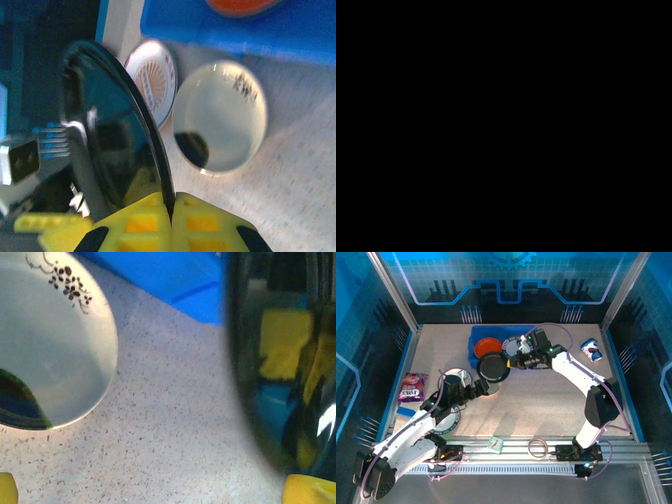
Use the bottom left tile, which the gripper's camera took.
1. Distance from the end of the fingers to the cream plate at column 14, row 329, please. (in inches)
6.7
